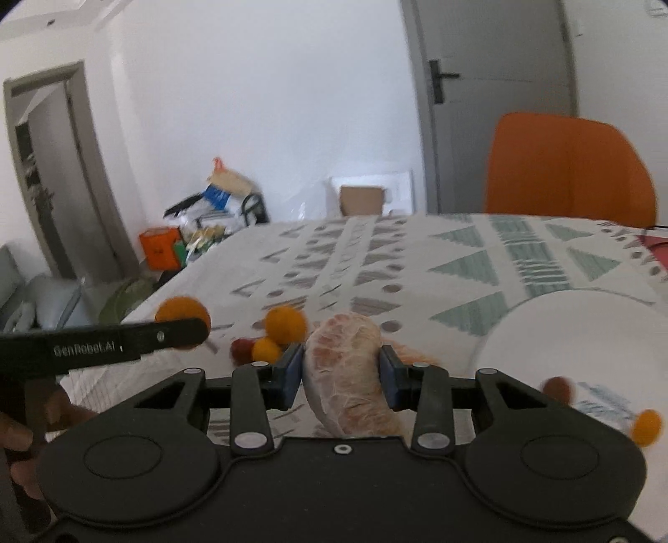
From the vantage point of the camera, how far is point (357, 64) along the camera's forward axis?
4.456 ft

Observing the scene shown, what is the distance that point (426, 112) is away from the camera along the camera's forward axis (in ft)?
4.596

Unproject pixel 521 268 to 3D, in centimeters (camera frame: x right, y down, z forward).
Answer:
(19.9, -0.9, 30.8)

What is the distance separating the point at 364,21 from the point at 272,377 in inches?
69.39

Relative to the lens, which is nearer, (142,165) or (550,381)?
(550,381)

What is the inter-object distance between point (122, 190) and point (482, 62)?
2.748m

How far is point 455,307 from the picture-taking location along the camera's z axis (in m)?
0.276

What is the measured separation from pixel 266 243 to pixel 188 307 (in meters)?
0.300

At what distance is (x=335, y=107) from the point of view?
59.87 inches

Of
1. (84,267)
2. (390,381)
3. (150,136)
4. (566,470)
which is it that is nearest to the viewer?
(566,470)

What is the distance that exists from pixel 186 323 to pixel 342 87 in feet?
5.397

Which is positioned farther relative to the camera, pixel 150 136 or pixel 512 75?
pixel 150 136

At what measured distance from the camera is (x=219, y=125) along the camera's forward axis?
1725mm

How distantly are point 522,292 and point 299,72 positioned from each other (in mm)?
1695

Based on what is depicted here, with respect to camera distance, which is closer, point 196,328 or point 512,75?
point 196,328

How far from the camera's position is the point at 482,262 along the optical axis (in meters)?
0.331

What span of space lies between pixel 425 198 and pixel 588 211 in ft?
3.692

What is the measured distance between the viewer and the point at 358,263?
1.230 feet

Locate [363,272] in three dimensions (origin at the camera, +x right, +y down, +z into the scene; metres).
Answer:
(0.022, -0.004, 0.350)

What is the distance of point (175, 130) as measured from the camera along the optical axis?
1804 millimetres

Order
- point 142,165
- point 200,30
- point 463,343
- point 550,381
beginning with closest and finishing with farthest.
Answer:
point 550,381 → point 463,343 → point 200,30 → point 142,165

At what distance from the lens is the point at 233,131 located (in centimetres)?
172.9

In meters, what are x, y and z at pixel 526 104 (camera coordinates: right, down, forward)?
(0.933, -0.880, 1.212)
